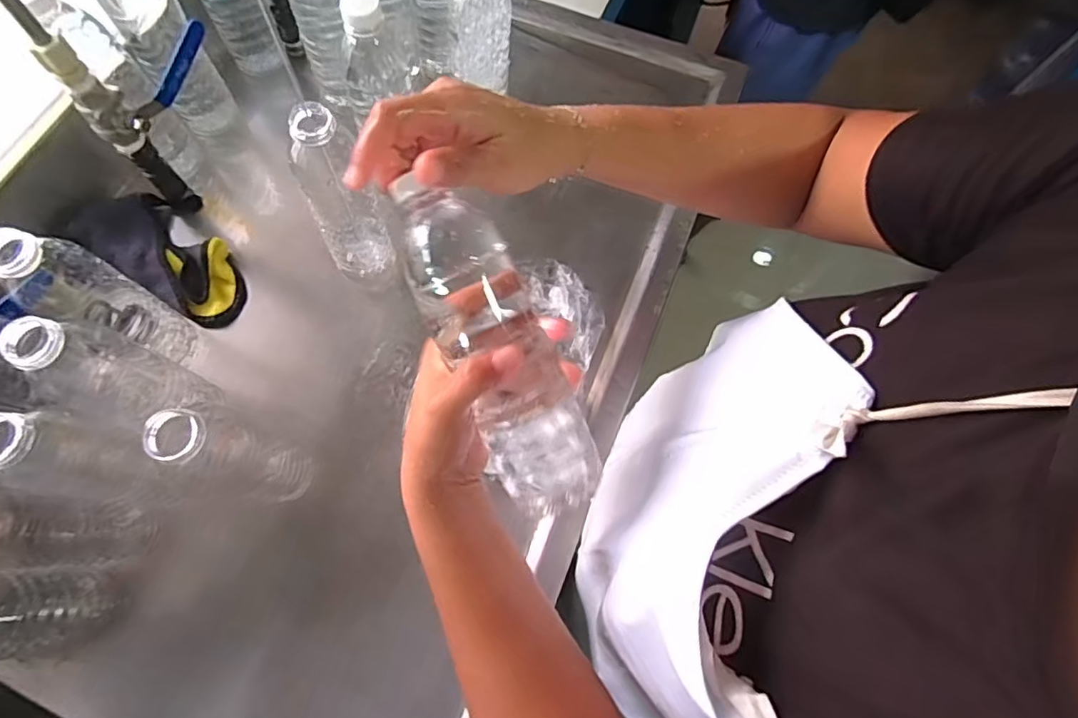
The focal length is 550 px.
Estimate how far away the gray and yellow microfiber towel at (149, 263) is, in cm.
56.5
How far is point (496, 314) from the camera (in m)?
0.30
